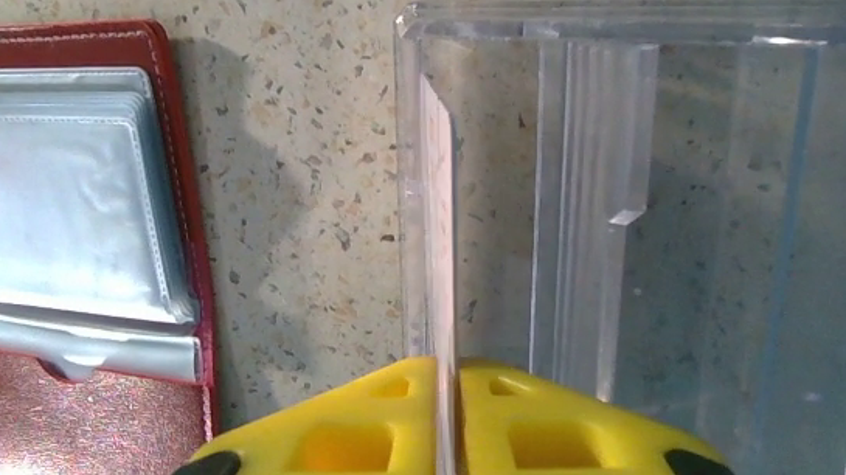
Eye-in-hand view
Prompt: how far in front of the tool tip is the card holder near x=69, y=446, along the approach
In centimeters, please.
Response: The card holder near x=69, y=446: 6.3 centimeters.

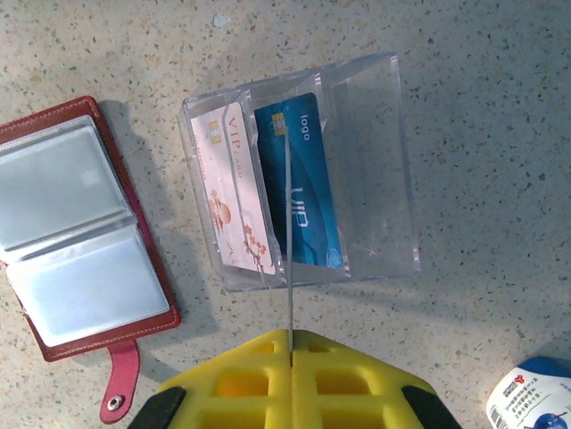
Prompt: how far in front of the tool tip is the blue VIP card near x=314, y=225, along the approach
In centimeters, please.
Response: The blue VIP card near x=314, y=225: 9.0 centimeters.

